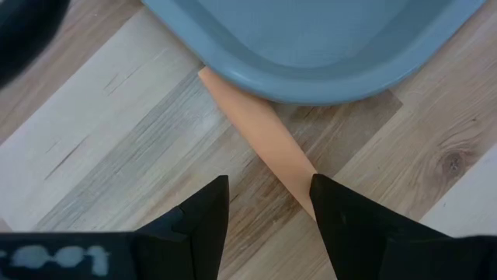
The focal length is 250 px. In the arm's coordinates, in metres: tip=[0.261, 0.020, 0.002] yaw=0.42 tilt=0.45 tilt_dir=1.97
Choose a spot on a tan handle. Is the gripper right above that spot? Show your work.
Tan handle: at (264, 136)
Spot straight below the gripper: (270, 184)
Error right in the picture ~ -0.003 m
Error up in the picture ~ 0.023 m
Picture right, in the arm's axes = (cos(yaw), sin(yaw)) = (cos(0.42), sin(0.42)) = (0.913, 0.408)
Picture up, in the arm's axes = (-sin(yaw), cos(yaw)) = (-0.408, 0.913)
Move = error right * picture right + error up * picture up = -0.003 * (0.913, 0.408) + 0.023 * (-0.408, 0.913) = (-0.012, 0.020) m
New position = tip + move = (0.261, 0.020) + (-0.012, 0.020) = (0.249, 0.040) m
Length of the move = sqrt((-0.012)**2 + 0.020**2) = 0.023 m
Lined up (within 0.02 m)? 0.023 >= 0.02, so no
